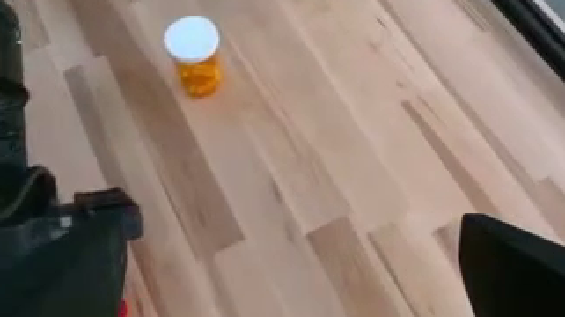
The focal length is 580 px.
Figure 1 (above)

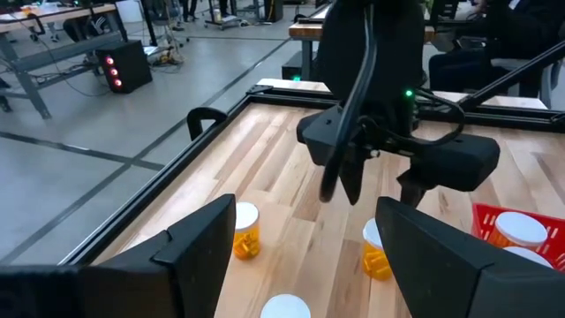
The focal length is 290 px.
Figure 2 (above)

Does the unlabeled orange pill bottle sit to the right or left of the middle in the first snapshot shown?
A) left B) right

A

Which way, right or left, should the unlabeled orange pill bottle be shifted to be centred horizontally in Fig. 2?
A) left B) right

A

